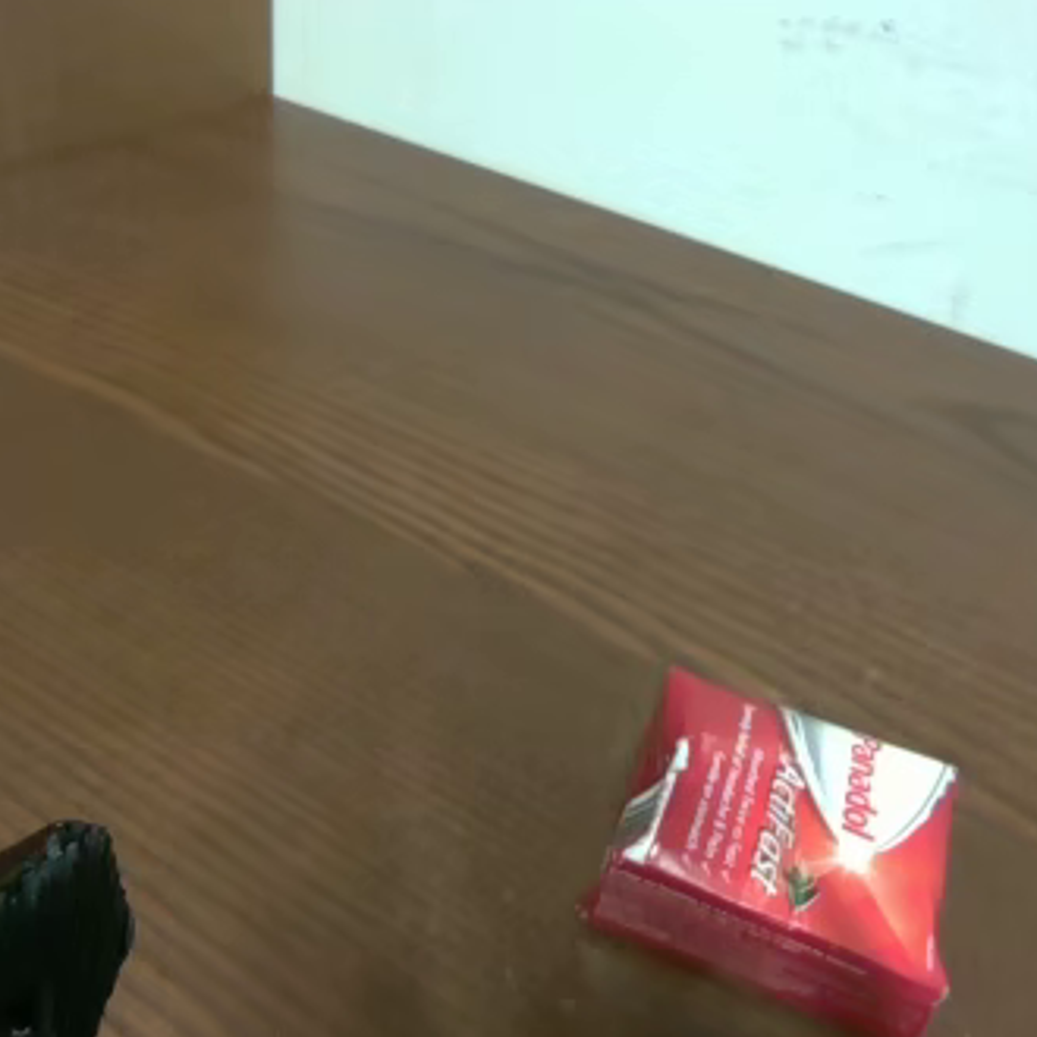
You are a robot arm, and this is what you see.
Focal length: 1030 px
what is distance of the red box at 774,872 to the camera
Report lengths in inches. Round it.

Approx. 10 inches

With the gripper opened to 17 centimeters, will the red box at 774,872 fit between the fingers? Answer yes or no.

Yes

